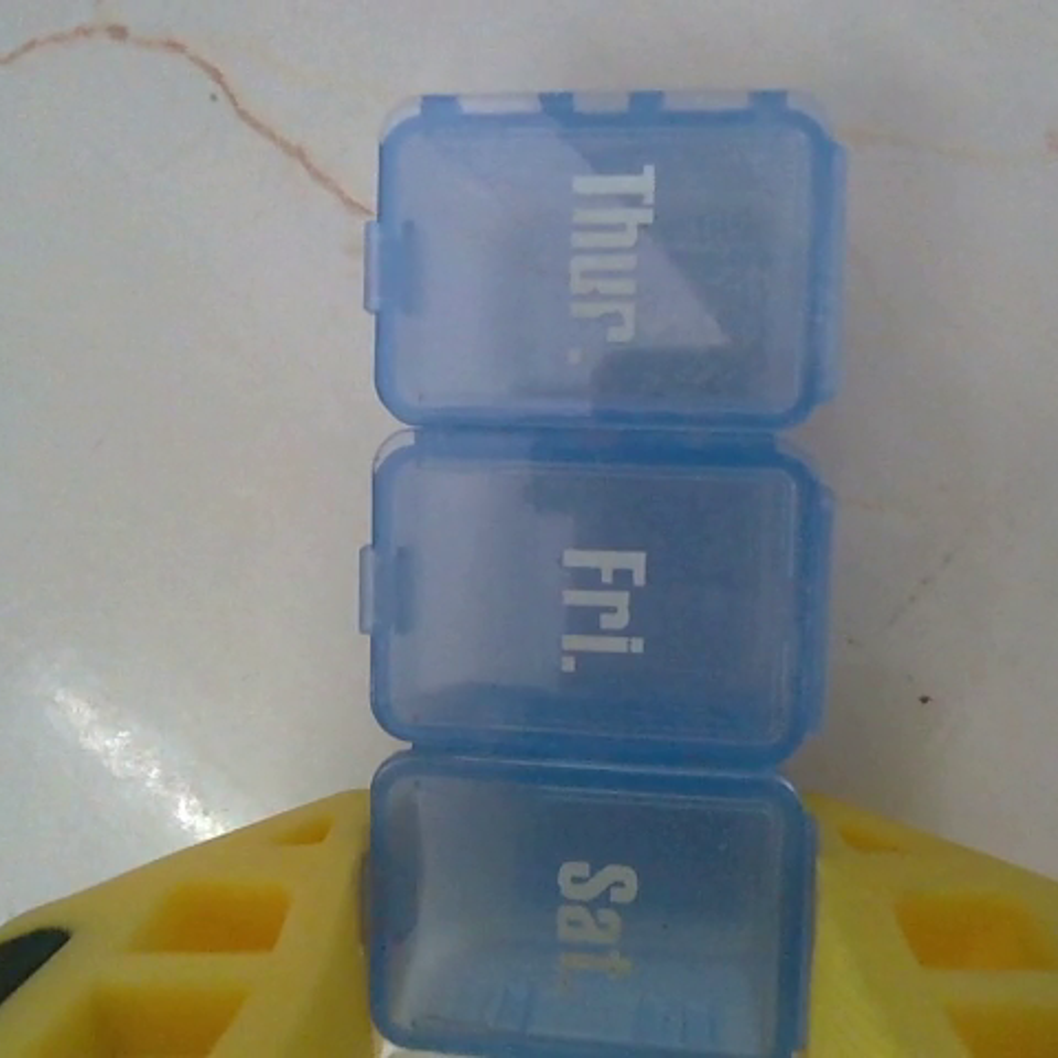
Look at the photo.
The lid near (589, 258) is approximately 2.7 centimeters in width.
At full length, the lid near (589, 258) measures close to 4.1 centimeters.
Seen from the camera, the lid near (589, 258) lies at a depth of 7.4 centimeters.
